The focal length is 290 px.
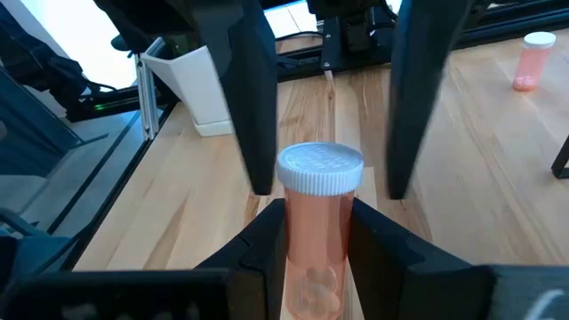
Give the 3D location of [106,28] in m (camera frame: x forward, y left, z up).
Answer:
(2.433, 1.570, 1.121)

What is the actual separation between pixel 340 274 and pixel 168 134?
46.9 centimetres

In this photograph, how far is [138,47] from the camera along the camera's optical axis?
49.7cm

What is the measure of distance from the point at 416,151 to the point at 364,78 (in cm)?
39.6

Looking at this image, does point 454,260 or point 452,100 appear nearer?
point 454,260

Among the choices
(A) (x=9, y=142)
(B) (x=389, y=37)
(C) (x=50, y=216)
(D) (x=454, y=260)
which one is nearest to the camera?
(D) (x=454, y=260)

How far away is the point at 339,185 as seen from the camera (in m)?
0.084

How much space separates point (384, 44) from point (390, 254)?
18.27 inches

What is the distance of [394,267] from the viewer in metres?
0.062

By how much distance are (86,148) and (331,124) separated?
2.572 m

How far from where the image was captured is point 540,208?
248 mm

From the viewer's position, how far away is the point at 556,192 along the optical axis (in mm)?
254

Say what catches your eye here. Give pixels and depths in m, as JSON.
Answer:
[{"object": "white ribbed cap", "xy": [320, 172], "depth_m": 0.084}]

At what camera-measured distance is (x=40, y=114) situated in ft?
7.083

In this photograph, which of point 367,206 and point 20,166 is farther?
point 20,166

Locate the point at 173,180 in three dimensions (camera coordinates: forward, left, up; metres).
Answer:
(0.410, 0.166, -0.028)

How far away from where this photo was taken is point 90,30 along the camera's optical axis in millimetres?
2341

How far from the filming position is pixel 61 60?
577mm
